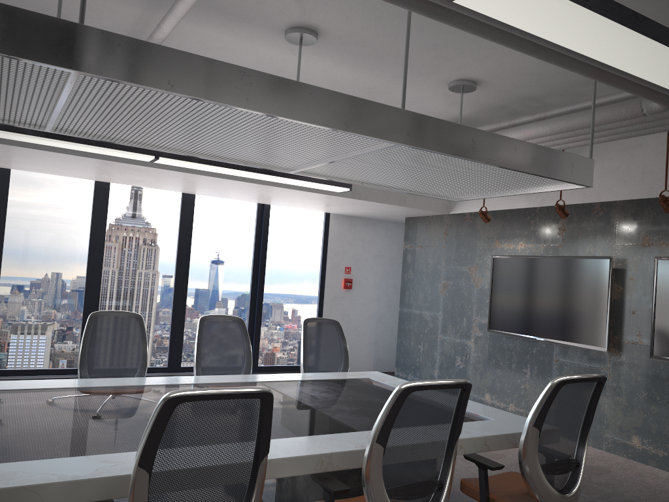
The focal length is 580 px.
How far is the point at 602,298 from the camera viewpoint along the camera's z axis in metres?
5.85

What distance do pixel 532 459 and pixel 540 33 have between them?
2002mm

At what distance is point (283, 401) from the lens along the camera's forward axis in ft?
11.9

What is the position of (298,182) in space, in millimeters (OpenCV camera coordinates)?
(-351, -679, 5707)

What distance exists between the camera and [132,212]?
780cm

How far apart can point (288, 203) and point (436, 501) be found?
611cm

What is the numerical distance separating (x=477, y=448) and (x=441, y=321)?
197 inches

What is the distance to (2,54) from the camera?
7.15ft

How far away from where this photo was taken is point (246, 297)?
340 inches

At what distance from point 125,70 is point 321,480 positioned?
196 centimetres

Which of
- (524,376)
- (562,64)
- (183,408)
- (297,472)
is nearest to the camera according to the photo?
(183,408)

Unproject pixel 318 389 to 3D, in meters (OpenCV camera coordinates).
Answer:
(-0.11, 0.98, 4.09)

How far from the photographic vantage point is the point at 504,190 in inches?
177

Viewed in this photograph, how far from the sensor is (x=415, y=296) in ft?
28.2

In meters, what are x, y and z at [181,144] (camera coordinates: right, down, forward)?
(-0.97, -0.67, 3.67)

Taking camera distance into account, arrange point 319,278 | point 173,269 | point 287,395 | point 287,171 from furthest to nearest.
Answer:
point 319,278 → point 173,269 → point 287,171 → point 287,395

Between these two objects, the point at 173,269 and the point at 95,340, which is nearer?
the point at 95,340

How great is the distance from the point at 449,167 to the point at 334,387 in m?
1.76

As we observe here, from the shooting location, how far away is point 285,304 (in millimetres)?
8907

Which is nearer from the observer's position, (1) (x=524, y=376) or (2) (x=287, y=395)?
(2) (x=287, y=395)

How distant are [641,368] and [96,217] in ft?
21.5

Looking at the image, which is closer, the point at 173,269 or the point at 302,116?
the point at 302,116

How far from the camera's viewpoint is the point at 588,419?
10.1ft
